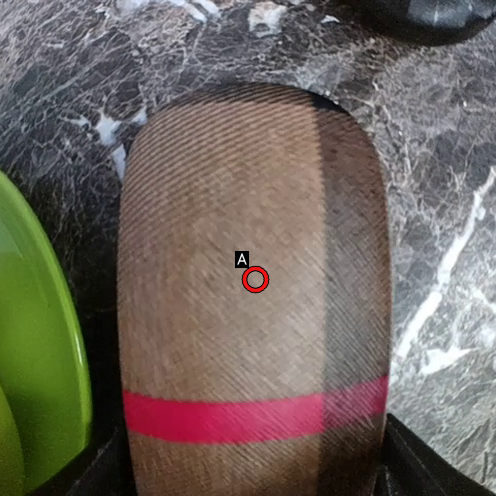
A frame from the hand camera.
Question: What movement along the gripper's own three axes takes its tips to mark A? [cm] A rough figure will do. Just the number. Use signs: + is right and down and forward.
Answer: 0, -5, 0

